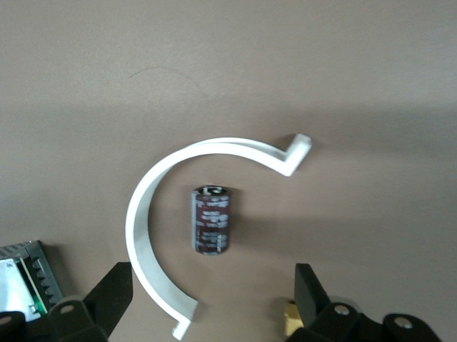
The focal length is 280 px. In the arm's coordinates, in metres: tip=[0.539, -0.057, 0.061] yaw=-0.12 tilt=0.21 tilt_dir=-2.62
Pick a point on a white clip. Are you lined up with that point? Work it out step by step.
White clip: pixel (146, 236)
Spot straight below the gripper: (226, 245)
Error right in the image ~ -0.074 m
Error up in the image ~ -0.006 m (measured parallel to the ground, though from here the point appears above the landing spot)
Image right, in the arm's axes = (cos(yaw), sin(yaw)) = (cos(-0.12), sin(-0.12)) = (0.993, -0.120)
Image up, in the arm's axes = (-sin(yaw), cos(yaw)) = (0.120, 0.993)
Move = error right * image right + error up * image up = -0.074 * (0.993, -0.120) + (-0.006) * (0.120, 0.993) = (-0.074, 0.003) m
Goal = tip + move = (0.539, -0.057) + (-0.074, 0.003) = (0.465, -0.054) m
Length of the move = sqrt((-0.074)**2 + 0.003**2) = 0.074 m
Lined up (within 0.02 m)? 0.074 >= 0.02, so no
